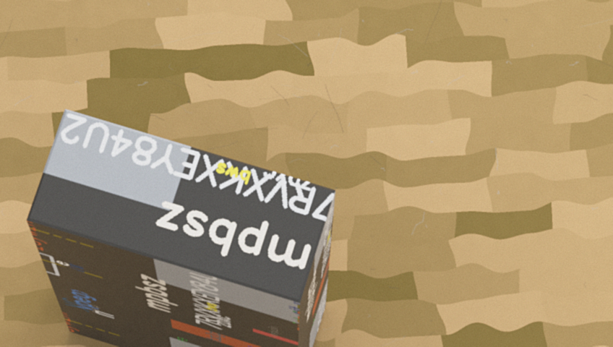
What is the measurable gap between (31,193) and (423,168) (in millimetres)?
149

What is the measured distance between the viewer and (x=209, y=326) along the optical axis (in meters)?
0.849

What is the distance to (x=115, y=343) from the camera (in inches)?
36.83

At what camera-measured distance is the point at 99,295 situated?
85.6 cm

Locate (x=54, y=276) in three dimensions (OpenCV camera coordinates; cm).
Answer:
(-8.5, 3.5, 84.9)

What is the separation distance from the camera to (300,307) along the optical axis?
78.2cm

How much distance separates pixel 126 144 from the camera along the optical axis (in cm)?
78.4

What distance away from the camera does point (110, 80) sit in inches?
38.09

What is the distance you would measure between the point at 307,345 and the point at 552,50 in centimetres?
16.2

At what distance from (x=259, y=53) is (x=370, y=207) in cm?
7.4

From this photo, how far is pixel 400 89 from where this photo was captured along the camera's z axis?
968 mm

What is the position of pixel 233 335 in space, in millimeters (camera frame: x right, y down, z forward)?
(-25, 55, 852)

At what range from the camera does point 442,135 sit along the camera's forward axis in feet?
3.160

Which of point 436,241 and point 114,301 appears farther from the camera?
point 436,241

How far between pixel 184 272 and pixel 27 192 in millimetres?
189

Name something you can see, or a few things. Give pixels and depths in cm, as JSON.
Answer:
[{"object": "box", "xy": [178, 242], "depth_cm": 77.6}]

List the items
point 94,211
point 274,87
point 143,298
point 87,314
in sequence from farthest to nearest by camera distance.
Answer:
1. point 274,87
2. point 87,314
3. point 143,298
4. point 94,211

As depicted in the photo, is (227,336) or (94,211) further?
(227,336)
